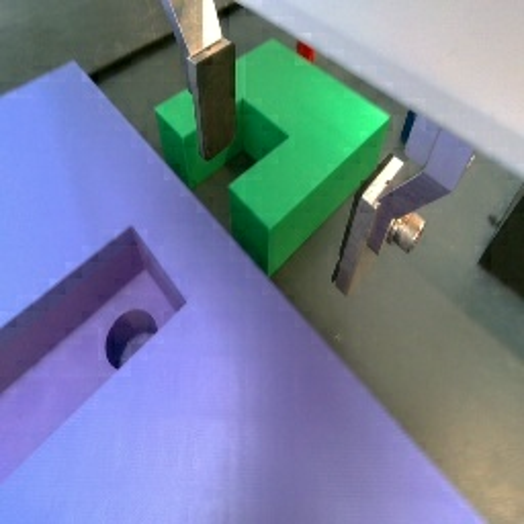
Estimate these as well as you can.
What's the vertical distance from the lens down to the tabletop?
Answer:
~140 mm
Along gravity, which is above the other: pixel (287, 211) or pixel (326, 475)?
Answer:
Pixel (326, 475)
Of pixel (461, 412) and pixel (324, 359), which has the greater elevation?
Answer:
Pixel (324, 359)
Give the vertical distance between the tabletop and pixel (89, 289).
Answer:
~44 mm
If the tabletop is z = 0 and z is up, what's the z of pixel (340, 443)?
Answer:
~54 mm
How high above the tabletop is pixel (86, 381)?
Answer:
~33 mm
